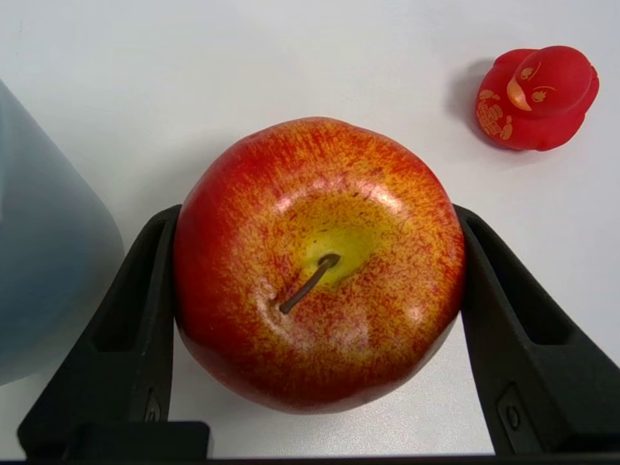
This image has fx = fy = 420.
From the look of it, the spot at <505, 225> is 190 mm from the camera.
The vector from the spot at <505, 225> to the small red toy duck seen at <537, 97> has a length of 54 mm.
The distance from the camera to the small red toy duck seen at <537, 97> is 168 mm.
Measured in 3D, the distance from the spot at <538, 25> to the spot at <447, 51> is 57 mm.
The spot at <538, 25> has a depth from the camera of 220 mm.
